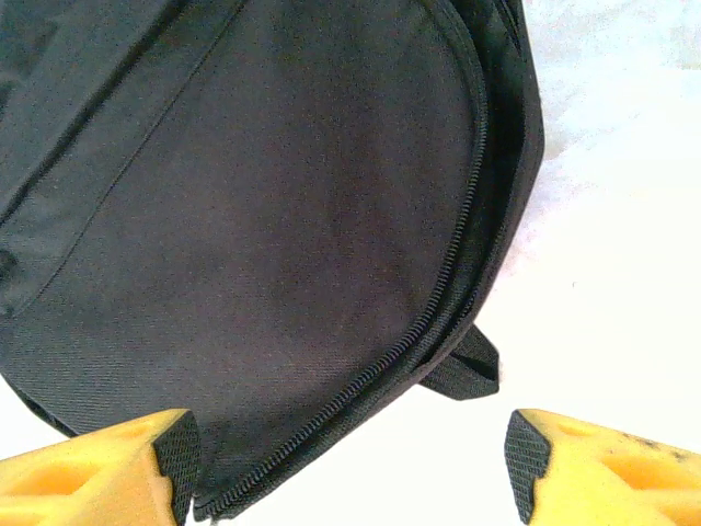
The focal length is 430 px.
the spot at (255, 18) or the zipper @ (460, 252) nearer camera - The zipper @ (460, 252).
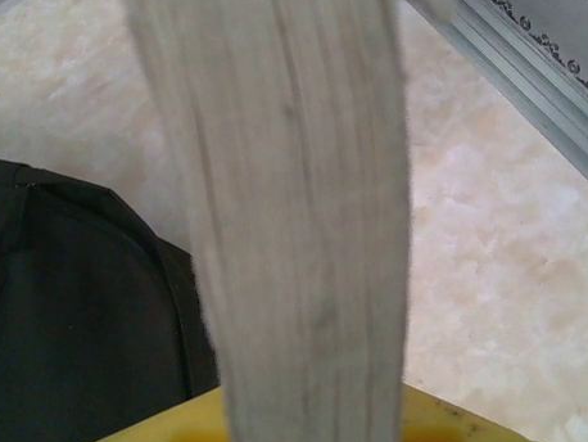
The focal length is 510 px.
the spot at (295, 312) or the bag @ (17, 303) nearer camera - The spot at (295, 312).
